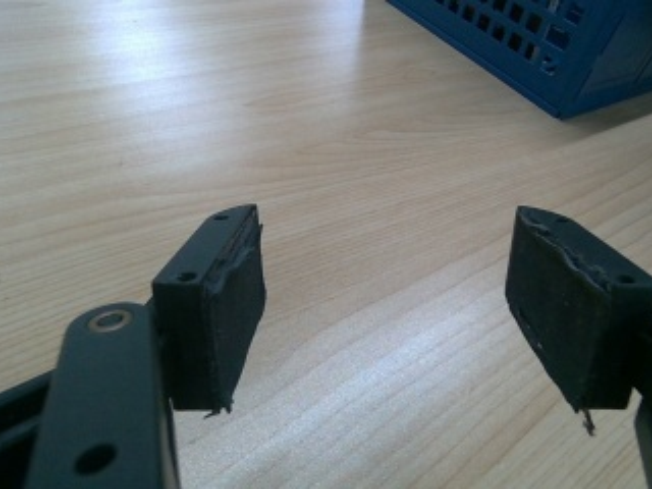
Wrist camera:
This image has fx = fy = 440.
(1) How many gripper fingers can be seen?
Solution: There are two gripper fingers.
(2) How far apart, point to point, are the point at <43, 29> and the point located at <581, 41> in millimetres?
Solution: 362 millimetres
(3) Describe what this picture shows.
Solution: A robot gripper's two dark fingers are held open above a light wood-grain surface, with part of a blue plastic container at the top right.
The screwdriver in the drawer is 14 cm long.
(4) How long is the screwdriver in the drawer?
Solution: 14 cm
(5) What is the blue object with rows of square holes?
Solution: A plastic basket or crate
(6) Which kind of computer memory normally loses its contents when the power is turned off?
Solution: RAM
